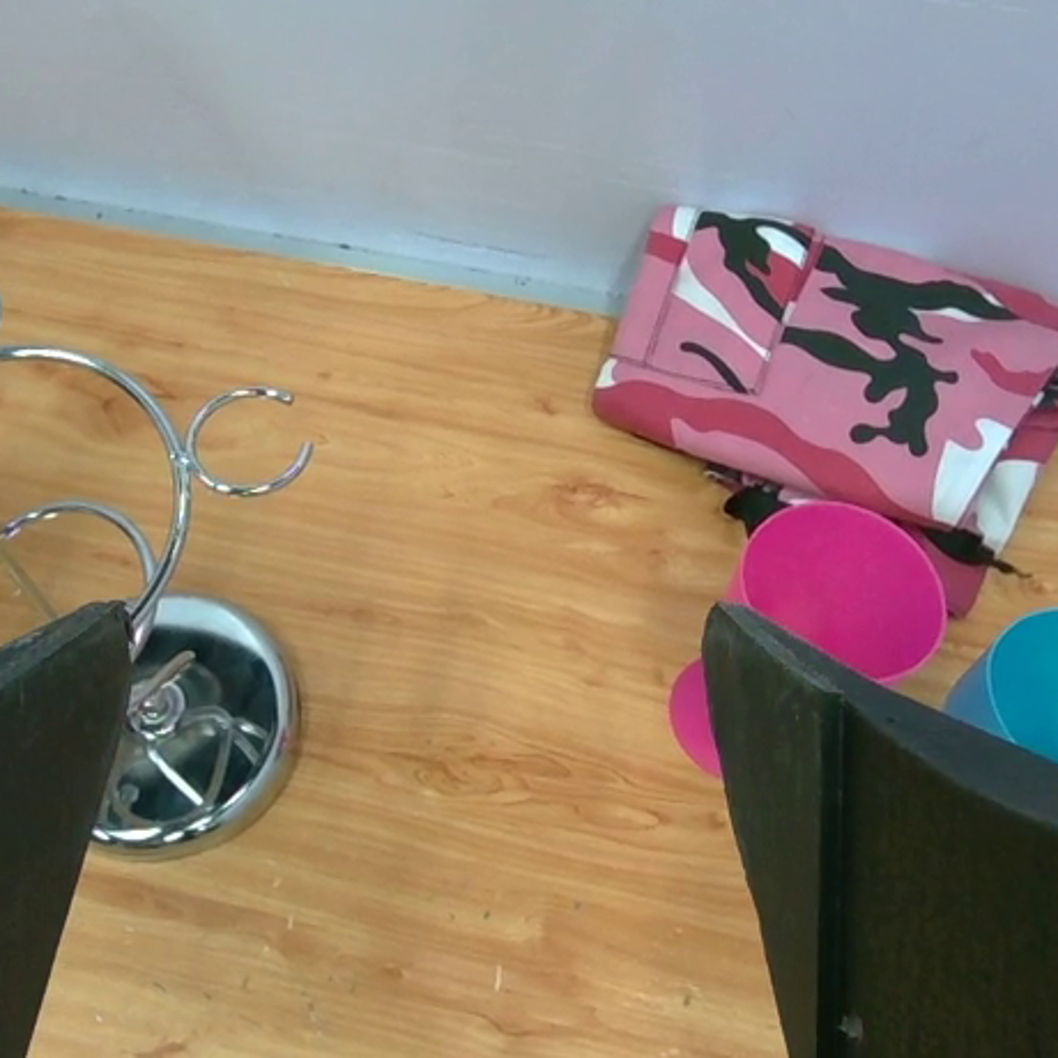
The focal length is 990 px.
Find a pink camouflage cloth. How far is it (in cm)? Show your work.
Pixel: (872, 378)
Edge pixels: (644, 256), (1037, 473)
Size in the image = sqrt((1037 - 644)^2 + (473 - 256)^2) = 449 px
Real size ≈ 26.4 cm
Depth = focal length * real size / size in the image = 990 * 26.4 / 449 = 58.2 cm
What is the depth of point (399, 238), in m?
0.733
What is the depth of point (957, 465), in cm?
54.2
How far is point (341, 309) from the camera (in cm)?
69.6
